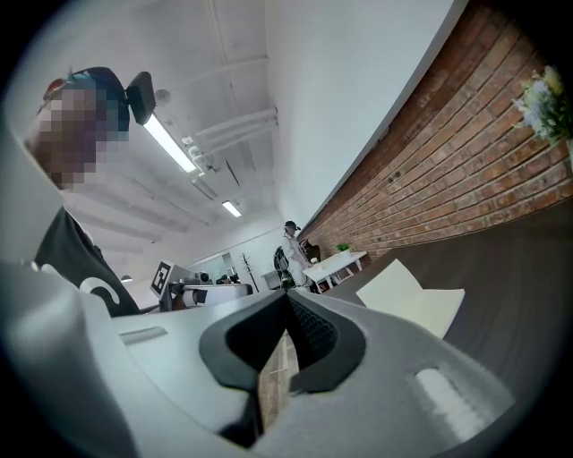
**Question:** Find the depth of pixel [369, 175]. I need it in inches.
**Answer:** 33.8 inches

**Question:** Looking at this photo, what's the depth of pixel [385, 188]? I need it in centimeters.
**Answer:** 76.9 centimeters

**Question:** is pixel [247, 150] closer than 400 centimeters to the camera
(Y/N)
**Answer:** Y

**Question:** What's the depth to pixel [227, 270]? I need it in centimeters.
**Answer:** 432.5 centimeters

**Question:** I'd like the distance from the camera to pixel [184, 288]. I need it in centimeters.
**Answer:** 16.7 centimeters

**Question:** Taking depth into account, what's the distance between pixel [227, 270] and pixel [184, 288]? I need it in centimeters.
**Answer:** 480.6 centimeters

